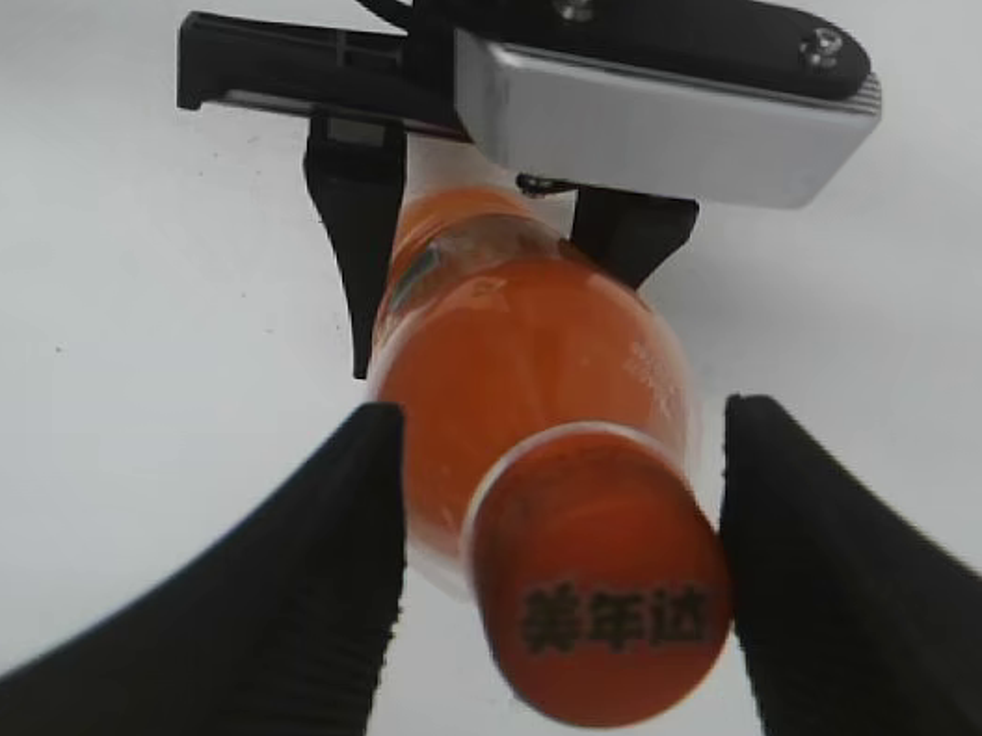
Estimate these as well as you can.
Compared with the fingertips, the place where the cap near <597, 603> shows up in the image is lower.
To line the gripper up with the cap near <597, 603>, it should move 0.3 cm right and 0.3 cm down.
